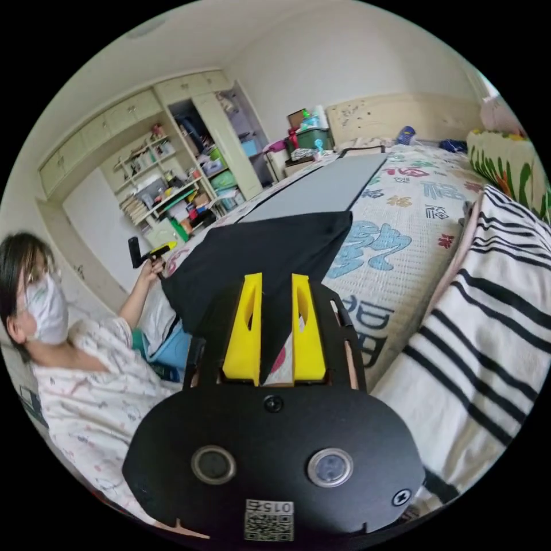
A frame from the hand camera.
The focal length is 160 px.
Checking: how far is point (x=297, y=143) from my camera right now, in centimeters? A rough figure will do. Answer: It's about 243 centimeters away.
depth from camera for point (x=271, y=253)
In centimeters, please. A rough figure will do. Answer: It's 50 centimeters away.
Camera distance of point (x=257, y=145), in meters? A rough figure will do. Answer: 3.49 meters, roughly.
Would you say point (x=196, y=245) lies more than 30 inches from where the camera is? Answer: yes
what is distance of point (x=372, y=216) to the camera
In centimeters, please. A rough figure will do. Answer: 48 centimeters, roughly.
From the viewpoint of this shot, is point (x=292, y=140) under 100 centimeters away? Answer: no
